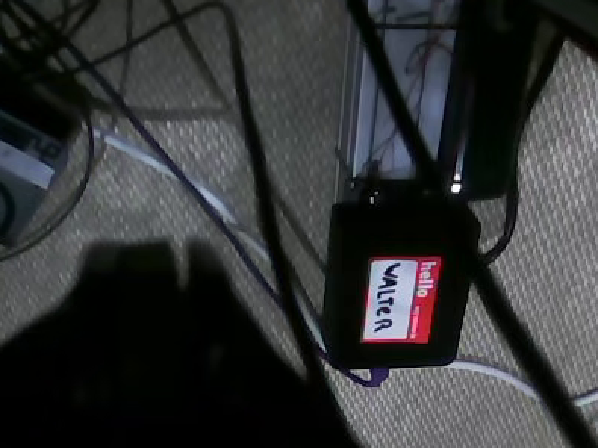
Find the depth of the black box at <401, 274>. Tell me briefly.
About 610 mm from the camera.
What's the camera depth reading for point <521, 247>? Answer in a sentence.
It's roughly 770 mm from the lens.
Depth to point <339, 141>, please. Answer in a sentence.
The depth is 594 mm.
Based on this photo, what's the distance between the black box at <401, 274> and point <462, 70>? Answer in a sentence.
My estimate is 145 mm.
